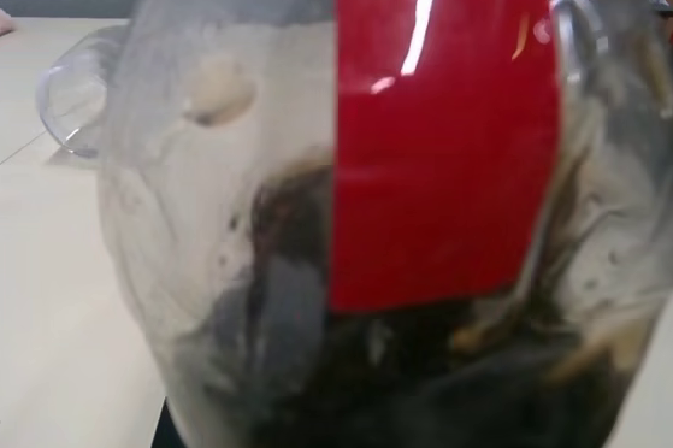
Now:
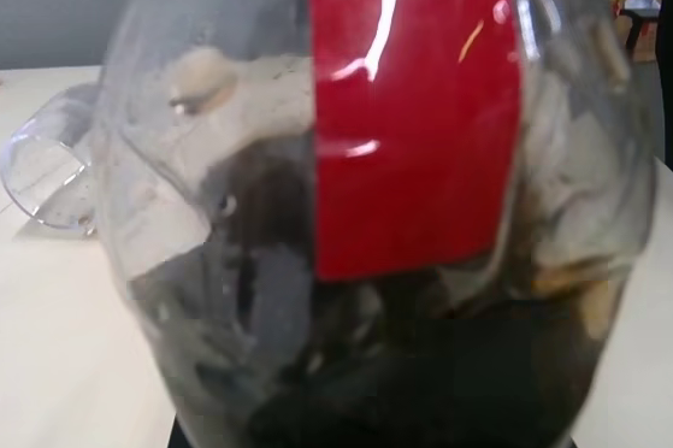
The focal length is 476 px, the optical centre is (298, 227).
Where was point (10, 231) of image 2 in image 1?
[40, 158]
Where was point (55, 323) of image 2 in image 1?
[86, 237]
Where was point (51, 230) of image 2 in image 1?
[78, 159]
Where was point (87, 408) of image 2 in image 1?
[118, 305]
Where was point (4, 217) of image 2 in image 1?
[36, 144]
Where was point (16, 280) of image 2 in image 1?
[47, 201]
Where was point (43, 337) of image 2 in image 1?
[76, 248]
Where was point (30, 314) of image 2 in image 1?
[62, 230]
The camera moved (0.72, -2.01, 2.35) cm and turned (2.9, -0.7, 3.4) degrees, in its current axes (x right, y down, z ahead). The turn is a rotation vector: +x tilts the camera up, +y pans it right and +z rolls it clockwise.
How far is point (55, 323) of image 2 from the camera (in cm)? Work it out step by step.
Same point in image 1: (86, 237)
Lens distortion: small
With the camera's turn undone = (86, 237) rotated by (-2.9, 0.7, -3.4) degrees = (94, 273)
Parallax in y = 273 - 323 = -50 px
Pixels from centre = 273 - 227 = 46 px
Depth = (focal length × move down - pixels from centre × move ahead) / parallax = (476 × (-2.01) - 46 × 2.35) / (-50) = (-956.76 - 108.1) / (-50) = -1064.86 / (-50) = 21.3 cm
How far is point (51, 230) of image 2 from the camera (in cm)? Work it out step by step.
Same point in image 1: (78, 159)
Lens distortion: small
With the camera's turn undone = (78, 159) rotated by (-2.9, 0.7, -3.4) degrees = (83, 197)
Parallax in y = 197 - 230 = -33 px
Pixels from centre = 197 - 227 = -30 px
Depth = (focal length × move down - pixels from centre × move ahead) / parallax = (476 × (-2.01) - (-30) × 2.35) / (-33) = (-956.76 - (-70.5)) / (-33) = -886.26 / (-33) = 26.9 cm
